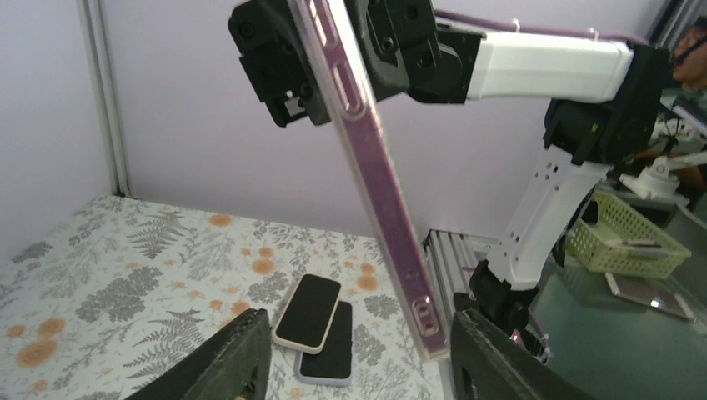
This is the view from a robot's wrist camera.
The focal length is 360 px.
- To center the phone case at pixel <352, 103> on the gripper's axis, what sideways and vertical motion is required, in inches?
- To line the gripper up with the phone case at pixel <352, 103> in its own frame, it should move 0.1 inches left and 2.2 inches up.
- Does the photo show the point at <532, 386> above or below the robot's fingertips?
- In the photo, the point at <532, 386> is below the robot's fingertips.
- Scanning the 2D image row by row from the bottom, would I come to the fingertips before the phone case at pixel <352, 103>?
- Yep.
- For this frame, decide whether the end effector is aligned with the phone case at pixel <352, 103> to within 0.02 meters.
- nope
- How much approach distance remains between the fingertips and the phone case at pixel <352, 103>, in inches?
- The phone case at pixel <352, 103> is 0.6 inches ahead.
